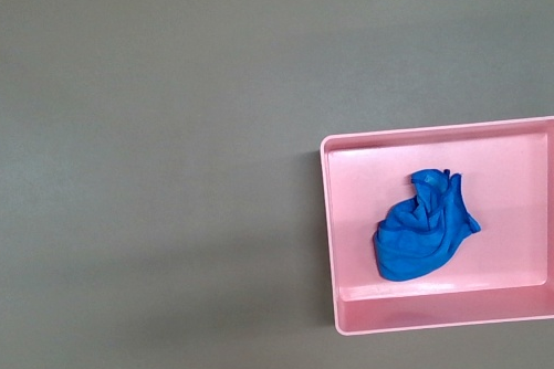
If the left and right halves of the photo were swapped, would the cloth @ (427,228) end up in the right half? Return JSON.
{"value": "no"}
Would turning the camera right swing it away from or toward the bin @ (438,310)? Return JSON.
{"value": "toward"}
